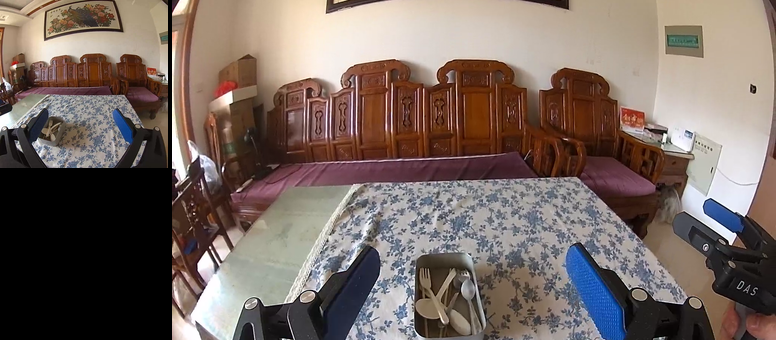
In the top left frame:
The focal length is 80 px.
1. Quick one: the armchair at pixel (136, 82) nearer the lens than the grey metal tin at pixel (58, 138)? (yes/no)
no
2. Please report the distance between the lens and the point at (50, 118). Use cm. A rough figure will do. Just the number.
49
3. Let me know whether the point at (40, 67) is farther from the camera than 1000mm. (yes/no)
yes
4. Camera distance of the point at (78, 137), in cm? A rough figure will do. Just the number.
38
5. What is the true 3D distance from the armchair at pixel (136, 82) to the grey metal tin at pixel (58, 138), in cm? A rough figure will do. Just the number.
162
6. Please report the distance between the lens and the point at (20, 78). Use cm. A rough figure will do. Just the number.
156
